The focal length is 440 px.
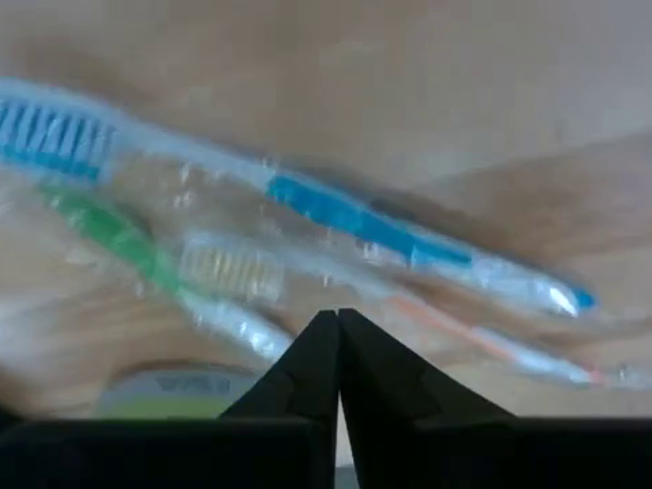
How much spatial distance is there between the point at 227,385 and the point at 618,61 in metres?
0.161

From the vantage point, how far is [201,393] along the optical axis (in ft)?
0.566

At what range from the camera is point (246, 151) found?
103mm

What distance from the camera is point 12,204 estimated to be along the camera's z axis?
11.3 centimetres

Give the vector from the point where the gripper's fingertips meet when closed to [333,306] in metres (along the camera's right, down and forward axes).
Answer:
(-0.001, 0.001, 0.042)

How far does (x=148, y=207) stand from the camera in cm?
11.3

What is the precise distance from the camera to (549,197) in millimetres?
119

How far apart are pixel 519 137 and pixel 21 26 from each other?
0.107m

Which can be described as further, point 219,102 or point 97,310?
point 97,310

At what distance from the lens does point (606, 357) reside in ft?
0.618

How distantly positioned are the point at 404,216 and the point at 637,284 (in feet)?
0.289

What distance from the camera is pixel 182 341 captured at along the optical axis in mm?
169

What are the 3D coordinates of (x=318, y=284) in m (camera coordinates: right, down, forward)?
(-0.003, 0.013, 0.140)

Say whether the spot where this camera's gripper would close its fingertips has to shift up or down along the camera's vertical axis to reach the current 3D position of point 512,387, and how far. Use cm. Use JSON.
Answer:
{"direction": "down", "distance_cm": 4.7}

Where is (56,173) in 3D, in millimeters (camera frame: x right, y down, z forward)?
(-66, -18, 104)

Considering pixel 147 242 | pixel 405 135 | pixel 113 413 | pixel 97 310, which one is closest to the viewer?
pixel 405 135

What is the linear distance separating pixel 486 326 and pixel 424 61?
11.0 cm

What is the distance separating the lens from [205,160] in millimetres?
103

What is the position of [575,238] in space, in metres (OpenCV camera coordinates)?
(0.072, -0.002, 0.131)

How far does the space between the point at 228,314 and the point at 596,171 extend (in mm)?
116

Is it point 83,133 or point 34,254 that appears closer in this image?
point 83,133

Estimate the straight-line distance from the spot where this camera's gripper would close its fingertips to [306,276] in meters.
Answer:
0.030

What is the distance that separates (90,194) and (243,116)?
4.7cm

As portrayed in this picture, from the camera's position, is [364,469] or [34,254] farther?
[34,254]

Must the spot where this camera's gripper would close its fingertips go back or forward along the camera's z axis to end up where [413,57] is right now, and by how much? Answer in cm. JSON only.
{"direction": "back", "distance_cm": 2.1}

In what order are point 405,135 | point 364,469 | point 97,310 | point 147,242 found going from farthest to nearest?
point 97,310 → point 147,242 → point 405,135 → point 364,469

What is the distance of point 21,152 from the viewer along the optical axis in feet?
0.320
